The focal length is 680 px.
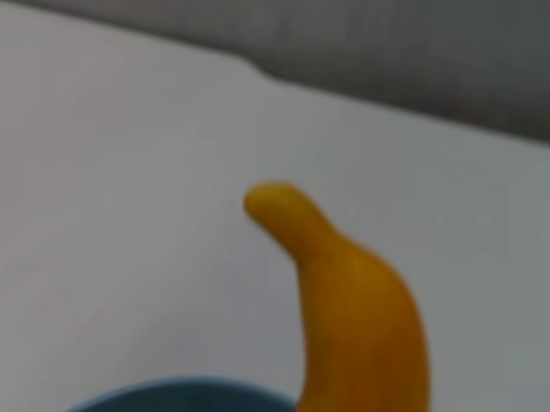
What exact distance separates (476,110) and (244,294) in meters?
0.289

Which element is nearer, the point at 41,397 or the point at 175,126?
the point at 41,397

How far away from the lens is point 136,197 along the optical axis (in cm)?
46.8

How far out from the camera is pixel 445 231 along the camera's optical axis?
0.433 metres

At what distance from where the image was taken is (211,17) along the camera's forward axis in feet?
2.125

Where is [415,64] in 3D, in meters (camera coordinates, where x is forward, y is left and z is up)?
(0.572, -0.119, 0.120)

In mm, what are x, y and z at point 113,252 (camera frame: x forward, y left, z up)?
(424, 99, -28)

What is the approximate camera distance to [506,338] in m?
0.363

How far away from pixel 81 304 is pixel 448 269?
212 millimetres

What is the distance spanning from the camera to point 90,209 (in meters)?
0.459

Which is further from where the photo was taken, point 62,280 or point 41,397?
point 62,280

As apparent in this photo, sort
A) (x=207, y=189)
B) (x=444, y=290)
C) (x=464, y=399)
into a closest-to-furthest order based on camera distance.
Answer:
(x=464, y=399) → (x=444, y=290) → (x=207, y=189)

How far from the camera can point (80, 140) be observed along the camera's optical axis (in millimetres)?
527

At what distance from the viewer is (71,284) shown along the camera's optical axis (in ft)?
1.321

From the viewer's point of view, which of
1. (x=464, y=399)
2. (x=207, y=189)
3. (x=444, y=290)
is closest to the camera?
(x=464, y=399)

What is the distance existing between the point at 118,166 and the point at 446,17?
10.94 inches

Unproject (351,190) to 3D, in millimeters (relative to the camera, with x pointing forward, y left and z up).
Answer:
(468, -52, 10)

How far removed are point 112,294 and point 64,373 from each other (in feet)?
0.185

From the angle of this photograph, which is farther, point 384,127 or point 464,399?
point 384,127

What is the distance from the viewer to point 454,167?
0.487 meters

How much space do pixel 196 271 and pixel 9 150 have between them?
0.663 feet

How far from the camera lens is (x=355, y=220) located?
44.4 centimetres

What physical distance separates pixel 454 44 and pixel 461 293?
0.784ft
